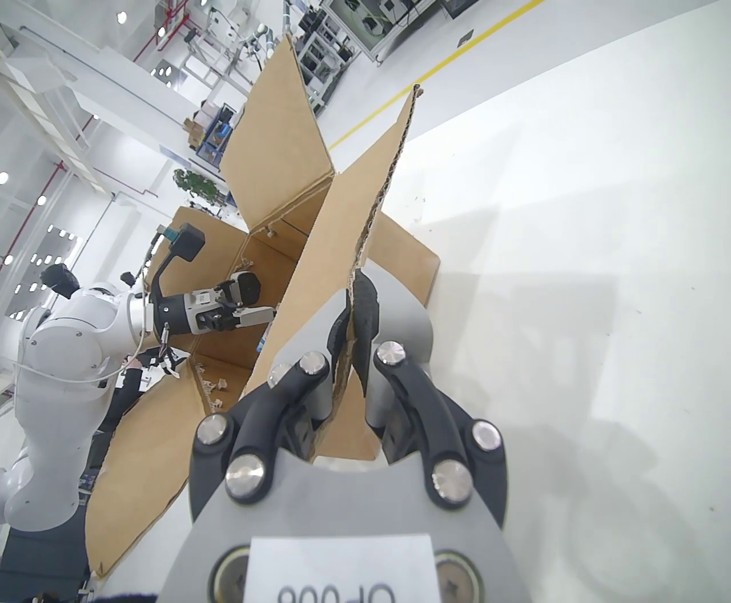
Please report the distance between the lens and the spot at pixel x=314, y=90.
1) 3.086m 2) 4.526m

2)

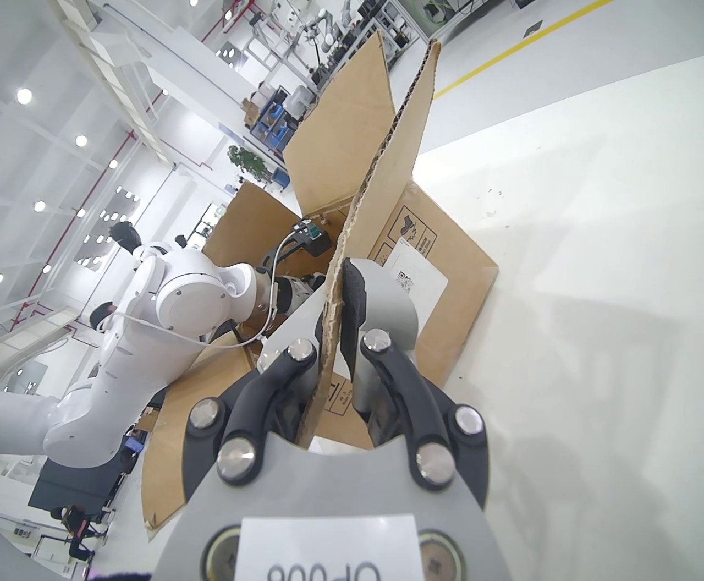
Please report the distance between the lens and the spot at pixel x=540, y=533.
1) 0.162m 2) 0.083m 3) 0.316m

1)

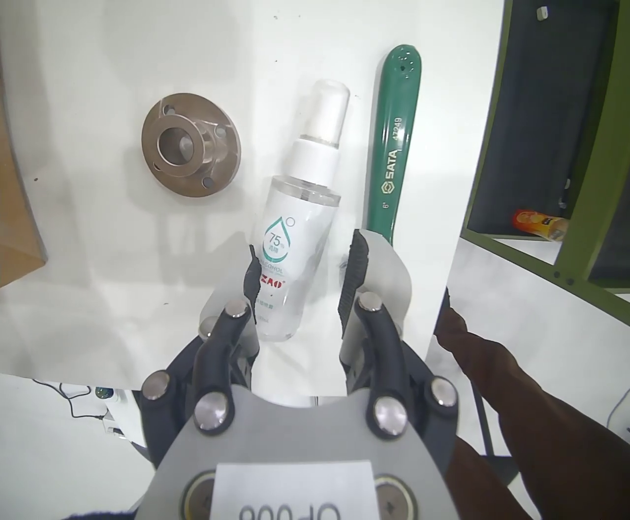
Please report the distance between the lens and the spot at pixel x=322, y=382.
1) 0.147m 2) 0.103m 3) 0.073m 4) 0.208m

4)

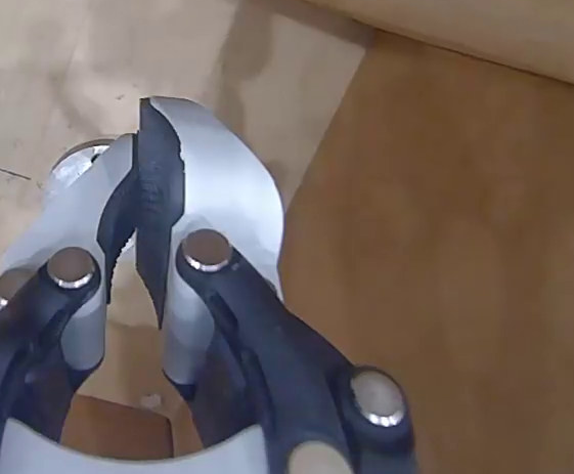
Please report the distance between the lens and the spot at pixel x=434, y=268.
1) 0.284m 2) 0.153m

2)

